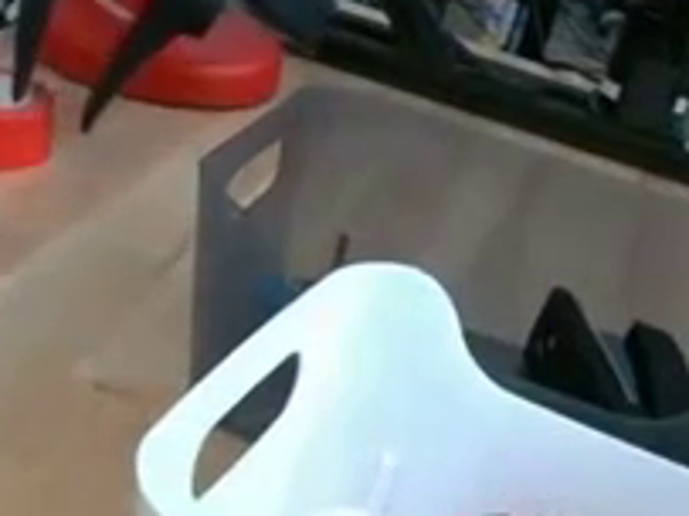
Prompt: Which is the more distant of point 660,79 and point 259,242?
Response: Point 660,79, I'd say.

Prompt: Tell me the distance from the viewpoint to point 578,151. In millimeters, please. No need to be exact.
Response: It's 721 mm away.

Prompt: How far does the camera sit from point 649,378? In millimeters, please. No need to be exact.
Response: Estimated at 393 mm.

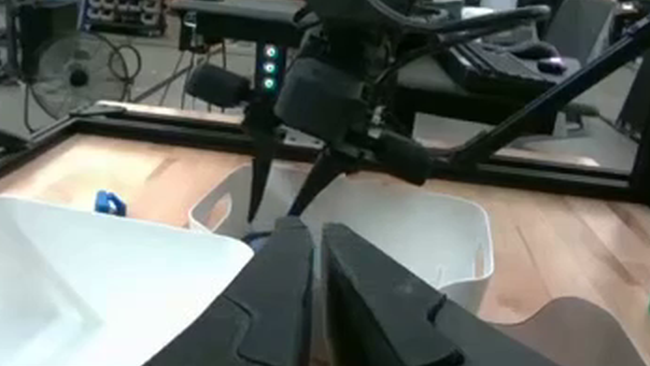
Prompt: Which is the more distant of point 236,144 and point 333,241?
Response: Point 236,144, I'd say.

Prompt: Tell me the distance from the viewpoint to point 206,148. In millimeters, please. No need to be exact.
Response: It's 722 mm away.

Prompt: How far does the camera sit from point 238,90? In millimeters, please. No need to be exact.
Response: Estimated at 431 mm.

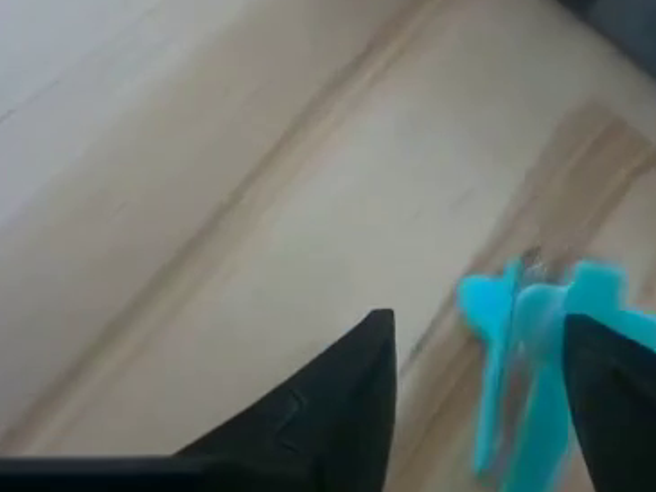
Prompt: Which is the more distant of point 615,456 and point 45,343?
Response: Point 45,343, I'd say.

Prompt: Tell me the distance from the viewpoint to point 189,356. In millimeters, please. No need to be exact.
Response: It's 130 mm away.

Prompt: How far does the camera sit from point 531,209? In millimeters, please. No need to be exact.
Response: Estimated at 153 mm.

